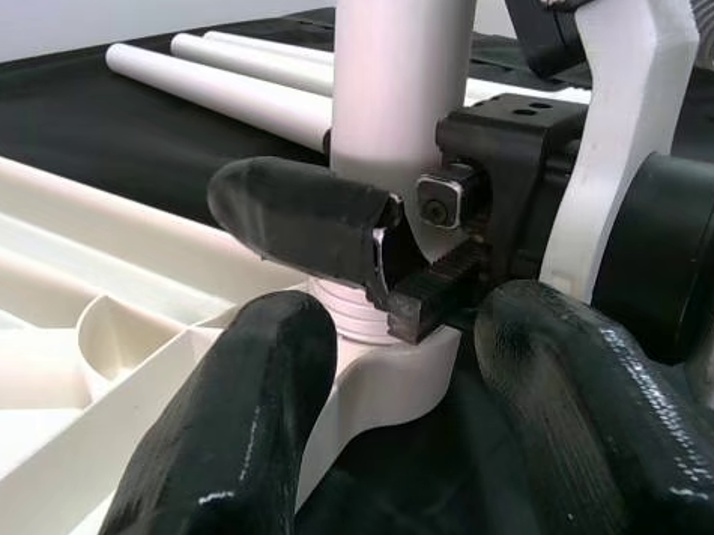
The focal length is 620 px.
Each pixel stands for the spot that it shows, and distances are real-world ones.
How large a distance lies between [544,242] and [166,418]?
0.320ft

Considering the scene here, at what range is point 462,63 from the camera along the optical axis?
15.6 cm

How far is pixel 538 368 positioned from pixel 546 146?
7.2 centimetres

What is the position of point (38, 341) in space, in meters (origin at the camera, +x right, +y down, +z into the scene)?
(-0.106, 0.025, 0.203)

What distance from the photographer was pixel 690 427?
61 millimetres

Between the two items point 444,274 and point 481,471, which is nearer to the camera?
point 444,274

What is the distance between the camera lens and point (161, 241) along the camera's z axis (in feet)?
0.827

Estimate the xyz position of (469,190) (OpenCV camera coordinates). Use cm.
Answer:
(2.6, -1.8, 14.3)

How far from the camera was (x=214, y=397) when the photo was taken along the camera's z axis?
6.7 cm

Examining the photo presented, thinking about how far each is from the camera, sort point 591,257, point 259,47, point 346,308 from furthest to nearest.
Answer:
point 259,47 > point 346,308 > point 591,257

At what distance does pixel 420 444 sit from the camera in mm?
211

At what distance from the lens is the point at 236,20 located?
80.5 cm

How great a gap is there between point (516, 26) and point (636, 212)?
0.049 meters

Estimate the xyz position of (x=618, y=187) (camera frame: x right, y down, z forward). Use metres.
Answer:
(0.051, -0.016, 0.119)

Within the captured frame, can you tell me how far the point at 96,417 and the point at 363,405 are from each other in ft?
0.251

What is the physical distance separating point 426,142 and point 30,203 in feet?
0.712

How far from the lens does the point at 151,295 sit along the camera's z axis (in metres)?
0.245

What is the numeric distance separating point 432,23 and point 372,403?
4.39 inches

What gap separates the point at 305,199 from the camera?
0.493ft

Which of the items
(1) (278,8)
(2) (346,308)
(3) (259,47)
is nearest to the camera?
(2) (346,308)

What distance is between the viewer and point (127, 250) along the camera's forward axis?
0.870ft

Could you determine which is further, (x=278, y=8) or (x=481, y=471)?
(x=278, y=8)
